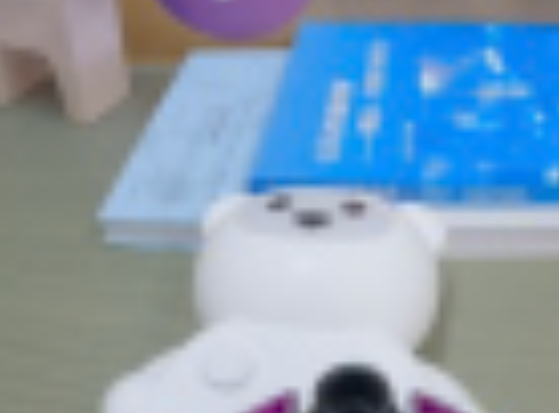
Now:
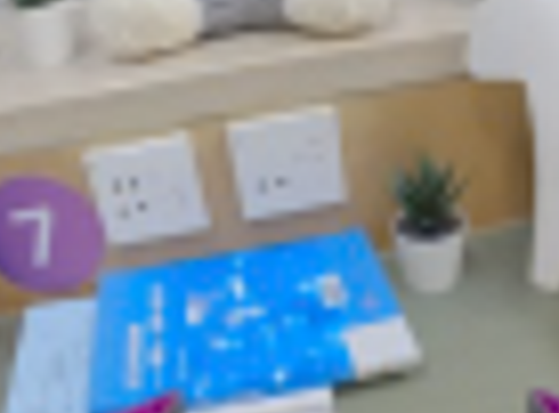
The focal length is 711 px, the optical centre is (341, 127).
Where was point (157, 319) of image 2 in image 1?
[376, 81]
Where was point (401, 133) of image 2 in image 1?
out of view
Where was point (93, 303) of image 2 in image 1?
[284, 55]
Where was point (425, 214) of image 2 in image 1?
out of view
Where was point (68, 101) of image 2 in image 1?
out of view
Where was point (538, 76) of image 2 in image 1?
out of view
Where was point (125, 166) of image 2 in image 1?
out of view
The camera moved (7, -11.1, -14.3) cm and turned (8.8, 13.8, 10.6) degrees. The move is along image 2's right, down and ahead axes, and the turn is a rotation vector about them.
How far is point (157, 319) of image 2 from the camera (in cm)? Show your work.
Same point in image 1: (376, 81)
Lens distortion: too large to triangulate
Estimated depth ≈ 53.0 cm
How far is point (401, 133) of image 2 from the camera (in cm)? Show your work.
Same point in image 1: out of view, so can't triangulate
Estimated depth ≈ 59.1 cm
